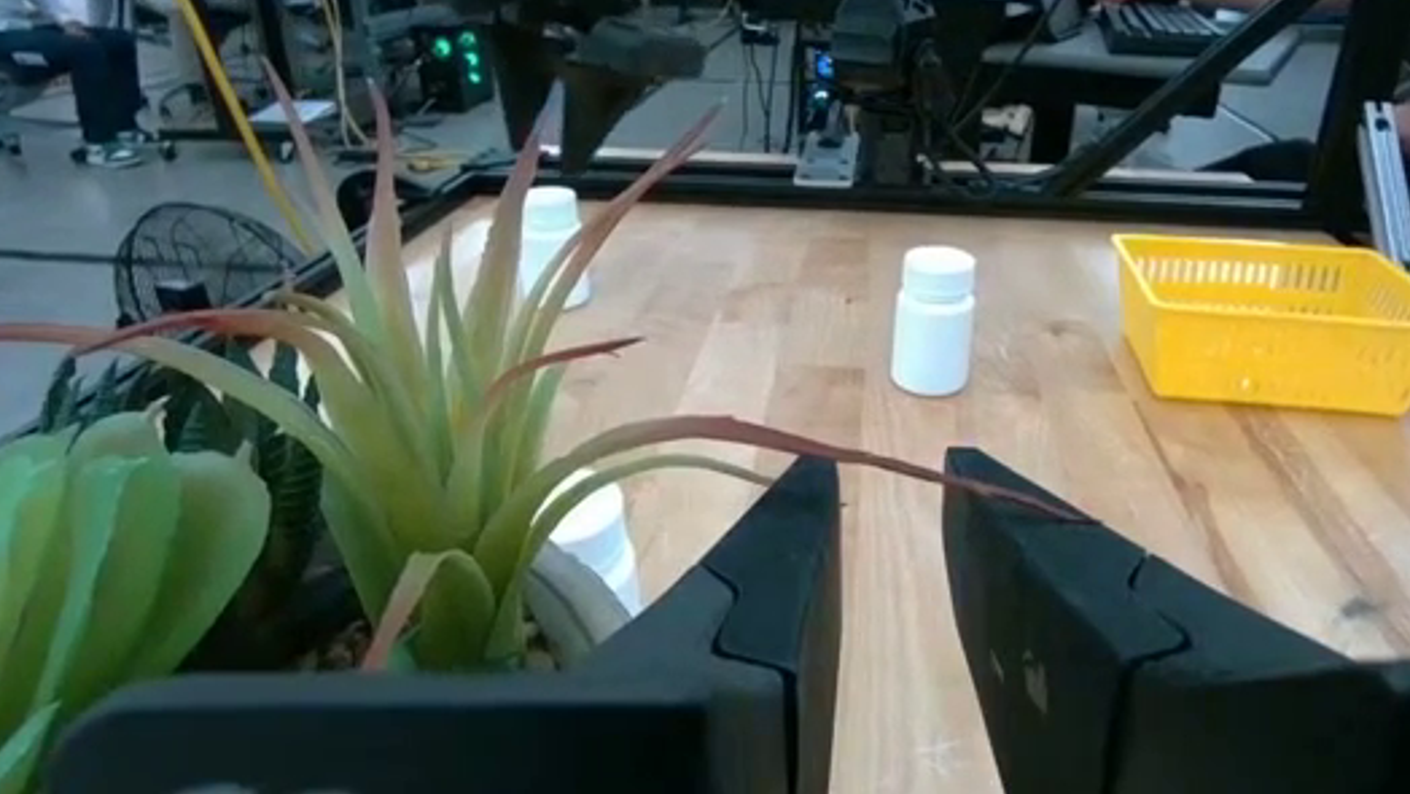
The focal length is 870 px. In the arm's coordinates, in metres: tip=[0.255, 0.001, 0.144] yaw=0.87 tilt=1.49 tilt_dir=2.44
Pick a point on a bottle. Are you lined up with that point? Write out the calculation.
Bottle: at (937, 300)
Going straight down, the gripper lands: below the image
Gap right in the image ≈ 0.059 m
Gap up in the image ≈ 0.313 m
Image right, in the arm's axes = (cos(yaw), sin(yaw)) = (cos(0.87), sin(0.87)) = (0.645, 0.764)
Image up, in the arm's axes = (-sin(yaw), cos(yaw)) = (-0.764, 0.645)
Move = gap right * image right + gap up * image up = 0.059 * (0.645, 0.764) + 0.313 * (-0.764, 0.645) = (-0.201, 0.247) m
Target = tip + move = (0.255, 0.001) + (-0.201, 0.247) = (0.054, 0.248) m
Length of the move = sqrt((-0.201)^2 + 0.247^2) = 0.318 m
Lined up (within 0.02 m)? 0.318 >= 0.02, so no
